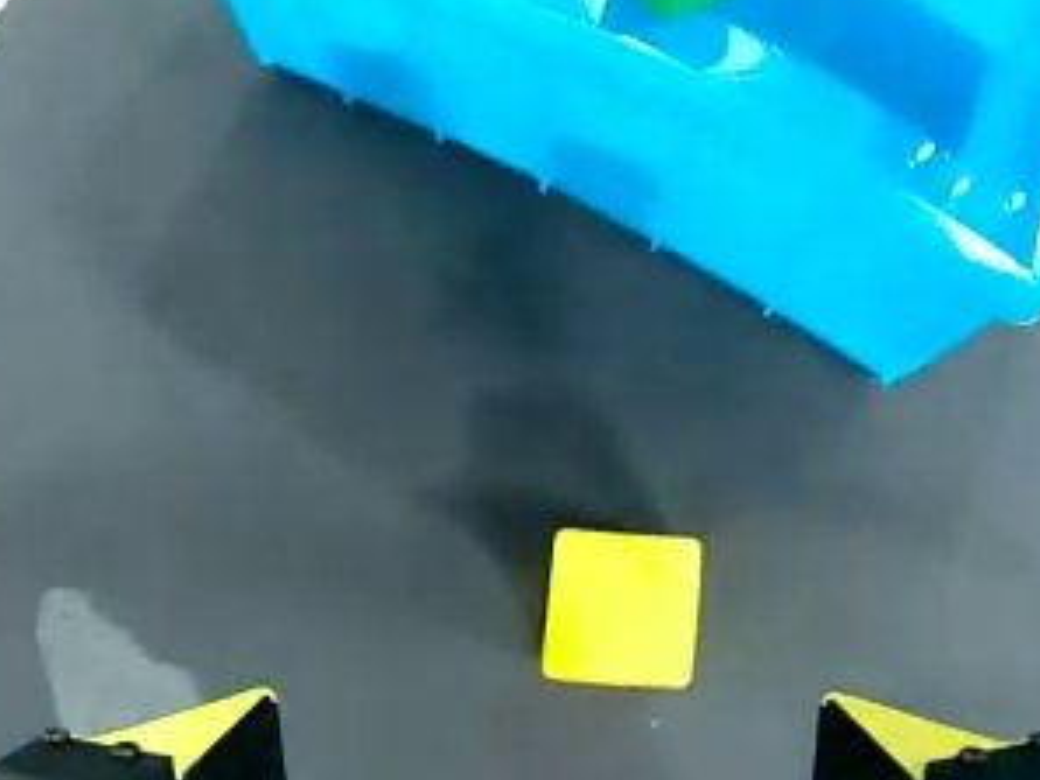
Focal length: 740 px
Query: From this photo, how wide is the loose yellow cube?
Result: 1.2 in
